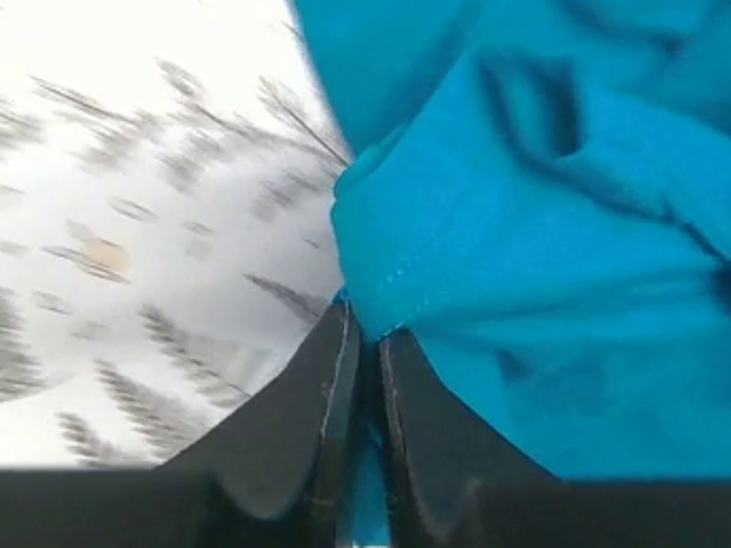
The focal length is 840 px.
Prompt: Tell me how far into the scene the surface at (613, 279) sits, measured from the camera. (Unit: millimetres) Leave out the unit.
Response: 200

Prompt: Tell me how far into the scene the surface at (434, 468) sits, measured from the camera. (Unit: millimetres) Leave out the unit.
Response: 80

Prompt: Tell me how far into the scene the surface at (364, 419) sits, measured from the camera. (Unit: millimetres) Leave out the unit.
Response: 107

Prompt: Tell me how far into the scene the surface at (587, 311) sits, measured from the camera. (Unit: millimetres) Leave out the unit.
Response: 207

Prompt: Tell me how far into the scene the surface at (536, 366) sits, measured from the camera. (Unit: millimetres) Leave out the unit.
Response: 219

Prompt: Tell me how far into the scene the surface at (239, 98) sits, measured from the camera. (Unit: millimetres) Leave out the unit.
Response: 220

